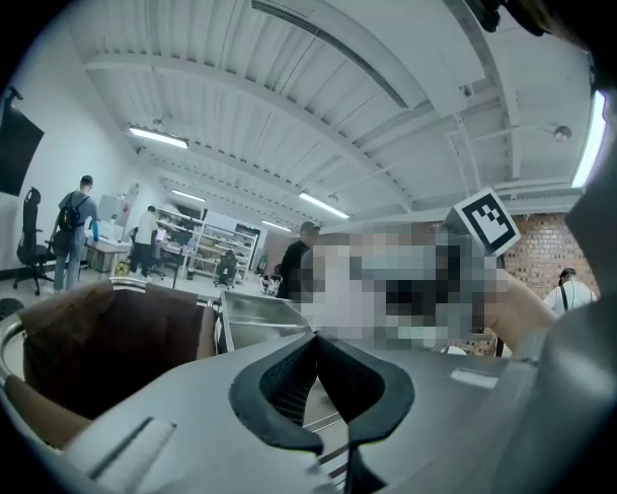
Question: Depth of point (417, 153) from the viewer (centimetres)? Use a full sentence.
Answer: Seen from the camera, point (417, 153) lies at a depth of 150.9 centimetres.

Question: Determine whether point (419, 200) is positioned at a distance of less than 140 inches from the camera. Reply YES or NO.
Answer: YES

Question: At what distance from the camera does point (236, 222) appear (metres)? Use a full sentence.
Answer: Measured from the camera, point (236, 222) is 4.259 metres away.

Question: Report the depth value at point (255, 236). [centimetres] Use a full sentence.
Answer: The camera sees point (255, 236) at a depth of 431.7 centimetres.

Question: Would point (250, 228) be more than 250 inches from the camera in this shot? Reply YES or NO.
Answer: NO

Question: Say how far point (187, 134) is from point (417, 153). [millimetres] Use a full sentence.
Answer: The real-world distance between point (187, 134) and point (417, 153) is approximately 3645 millimetres.

